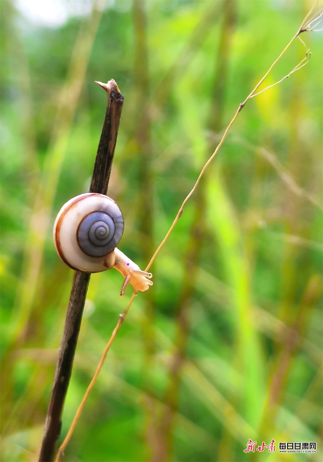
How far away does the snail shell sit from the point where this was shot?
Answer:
Around 12.8 centimeters.
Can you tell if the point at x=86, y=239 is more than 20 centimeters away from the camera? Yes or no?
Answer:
No.
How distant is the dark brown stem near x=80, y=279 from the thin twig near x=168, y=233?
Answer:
Around 1.7 centimeters.
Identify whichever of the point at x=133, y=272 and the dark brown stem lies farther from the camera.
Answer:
The point at x=133, y=272.
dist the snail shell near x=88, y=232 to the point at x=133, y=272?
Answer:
Around 1.4 centimeters.
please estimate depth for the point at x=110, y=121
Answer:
Around 9.3 centimeters.
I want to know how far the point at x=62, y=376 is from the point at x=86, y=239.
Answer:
Around 3.5 centimeters.
